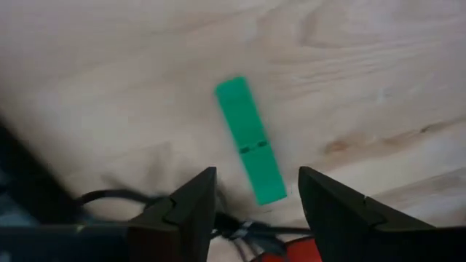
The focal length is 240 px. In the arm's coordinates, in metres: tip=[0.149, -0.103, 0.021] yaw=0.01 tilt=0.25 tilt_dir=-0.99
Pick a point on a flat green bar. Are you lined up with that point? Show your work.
Flat green bar: at (250, 140)
Going straight down, the gripper lands at: (246, 142)
Gap right in the image ≈ 0.001 m
Gap up in the image ≈ 0.002 m
Image right, in the arm's axes = (cos(yaw), sin(yaw)) = (cos(0.01), sin(0.01)) = (1.000, 0.010)
Image up, in the arm's axes = (-sin(yaw), cos(yaw)) = (-0.010, 1.000)
Move = gap right × image right + gap up × image up = 0.001 × (1.000, 0.010) + 0.002 × (-0.010, 1.000) = (0.001, 0.002) m
Goal = tip + move = (0.149, -0.103) + (0.001, 0.002) = (0.150, -0.101) m
Length of the move = √(0.001² + 0.002²) = 0.002 m
Lined up (within 0.02 m)? 0.002 < 0.02, so yes
